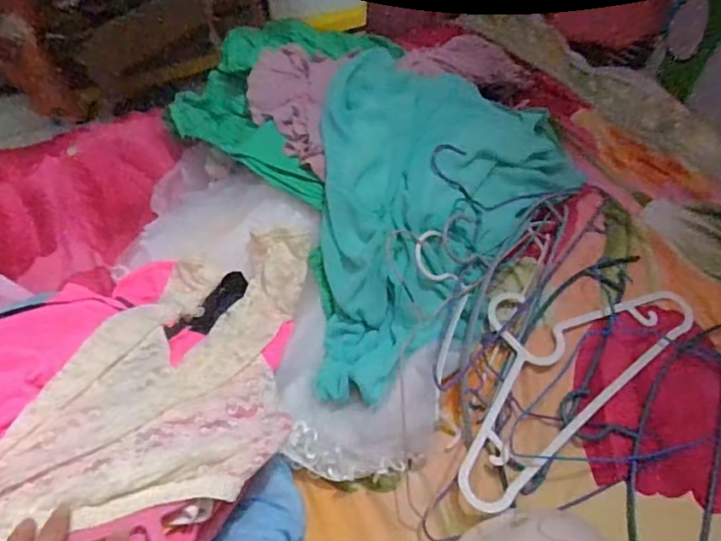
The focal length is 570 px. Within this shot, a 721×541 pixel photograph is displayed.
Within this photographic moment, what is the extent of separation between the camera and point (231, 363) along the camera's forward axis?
1.868ft

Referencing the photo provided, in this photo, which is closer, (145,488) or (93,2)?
(145,488)

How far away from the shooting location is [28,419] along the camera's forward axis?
0.48 m

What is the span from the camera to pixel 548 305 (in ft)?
2.29

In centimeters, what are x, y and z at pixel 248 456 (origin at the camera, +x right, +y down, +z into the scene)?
(-9.6, 16.1, 49.2)

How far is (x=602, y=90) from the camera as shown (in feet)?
2.88

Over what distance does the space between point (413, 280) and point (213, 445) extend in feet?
0.87

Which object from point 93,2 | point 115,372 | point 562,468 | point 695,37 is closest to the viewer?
point 115,372

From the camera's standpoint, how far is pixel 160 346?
566 millimetres

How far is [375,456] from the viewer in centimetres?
59.0

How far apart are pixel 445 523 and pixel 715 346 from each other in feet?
1.26

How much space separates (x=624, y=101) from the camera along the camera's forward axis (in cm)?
85.8

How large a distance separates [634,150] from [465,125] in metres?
0.30

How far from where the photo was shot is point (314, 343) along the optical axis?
636mm

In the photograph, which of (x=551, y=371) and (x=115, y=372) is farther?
(x=551, y=371)

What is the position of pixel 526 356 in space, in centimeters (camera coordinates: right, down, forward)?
(19.3, 10.0, 65.4)

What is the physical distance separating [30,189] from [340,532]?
62.6 cm

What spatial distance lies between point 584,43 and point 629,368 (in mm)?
546

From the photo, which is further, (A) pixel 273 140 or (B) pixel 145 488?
(A) pixel 273 140

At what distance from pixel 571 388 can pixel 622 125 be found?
1.445ft

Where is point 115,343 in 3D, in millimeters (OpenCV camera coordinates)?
(-237, 71, 555)

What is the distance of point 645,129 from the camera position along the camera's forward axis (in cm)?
82.9

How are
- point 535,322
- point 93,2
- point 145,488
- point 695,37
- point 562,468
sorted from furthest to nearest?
1. point 93,2
2. point 695,37
3. point 535,322
4. point 562,468
5. point 145,488
